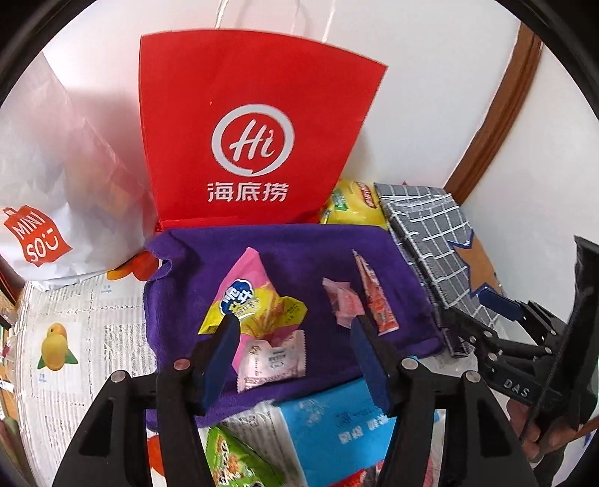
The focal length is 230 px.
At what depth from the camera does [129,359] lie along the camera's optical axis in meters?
0.18

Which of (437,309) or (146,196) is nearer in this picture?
(146,196)

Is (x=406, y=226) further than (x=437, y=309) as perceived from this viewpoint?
Yes

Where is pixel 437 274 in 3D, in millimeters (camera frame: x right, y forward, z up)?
(215, 299, -21)

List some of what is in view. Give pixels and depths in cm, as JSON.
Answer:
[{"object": "small pale-pink sachet", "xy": [272, 359], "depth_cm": 19.2}]

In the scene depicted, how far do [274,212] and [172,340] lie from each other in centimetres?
19.6

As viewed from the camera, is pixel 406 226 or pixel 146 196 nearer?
pixel 146 196

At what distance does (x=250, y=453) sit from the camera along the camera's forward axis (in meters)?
0.14

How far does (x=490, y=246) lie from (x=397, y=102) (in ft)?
1.50

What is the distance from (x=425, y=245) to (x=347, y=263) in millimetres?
131

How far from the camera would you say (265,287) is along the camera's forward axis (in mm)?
211

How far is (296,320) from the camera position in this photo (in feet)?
0.79

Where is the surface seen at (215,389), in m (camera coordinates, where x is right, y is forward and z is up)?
(-0.030, 0.075, -0.050)

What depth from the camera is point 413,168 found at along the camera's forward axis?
17.82 inches

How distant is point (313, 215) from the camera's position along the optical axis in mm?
320

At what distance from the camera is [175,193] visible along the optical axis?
8.93 inches

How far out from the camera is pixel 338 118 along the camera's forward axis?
0.20 metres

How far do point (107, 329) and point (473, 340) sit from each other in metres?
0.36
